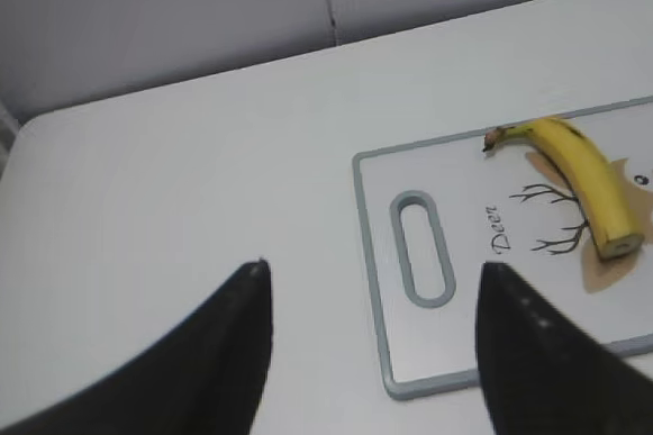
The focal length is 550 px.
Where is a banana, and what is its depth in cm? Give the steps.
Pixel: (592, 179)
Endpoints: (517, 126), (642, 242)
Size in the image = sqrt((642 - 517)^2 + (242 - 126)^2) = 171 px
Actual size: about 14.3 cm
Distance = focal length * actual size / size in the image = 550 * 14.3 / 171 = 46.0 cm
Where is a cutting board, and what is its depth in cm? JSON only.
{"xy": [445, 207], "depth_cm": 48.0}
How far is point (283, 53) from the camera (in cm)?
68.5
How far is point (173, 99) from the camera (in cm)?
63.8
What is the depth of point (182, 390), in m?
0.072
